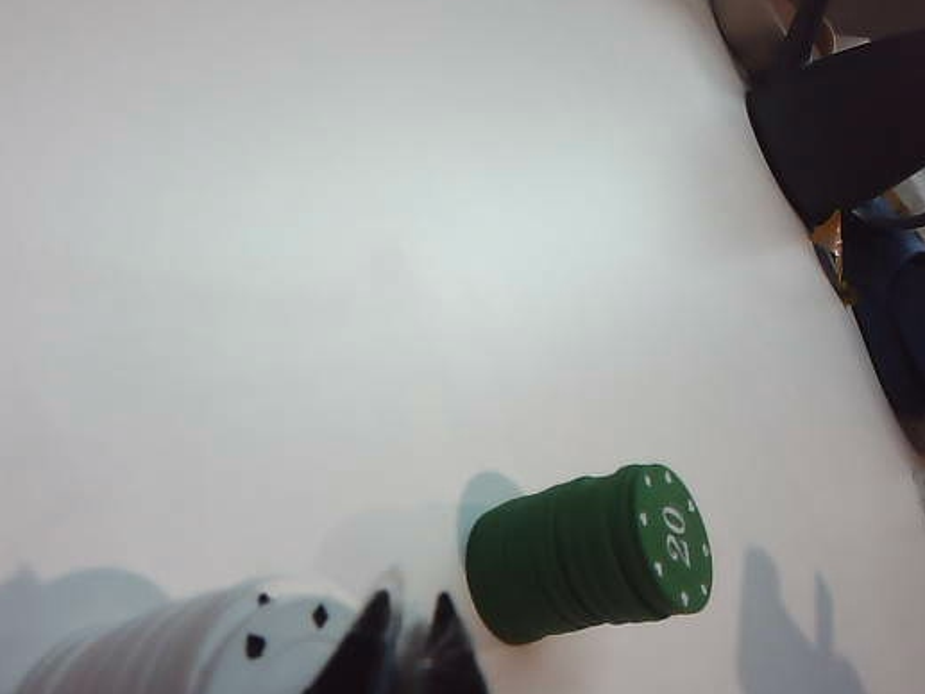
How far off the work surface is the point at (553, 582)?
2.7 centimeters

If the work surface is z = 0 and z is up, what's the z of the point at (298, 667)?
5.4 centimeters

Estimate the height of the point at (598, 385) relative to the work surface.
0.0 centimeters

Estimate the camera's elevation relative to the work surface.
15.5 centimeters

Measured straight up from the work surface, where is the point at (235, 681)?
5.3 centimeters

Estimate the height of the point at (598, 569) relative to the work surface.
4.1 centimeters

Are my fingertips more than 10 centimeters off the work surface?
no

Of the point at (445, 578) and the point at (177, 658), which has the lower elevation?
the point at (445, 578)

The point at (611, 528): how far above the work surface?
4.8 centimeters

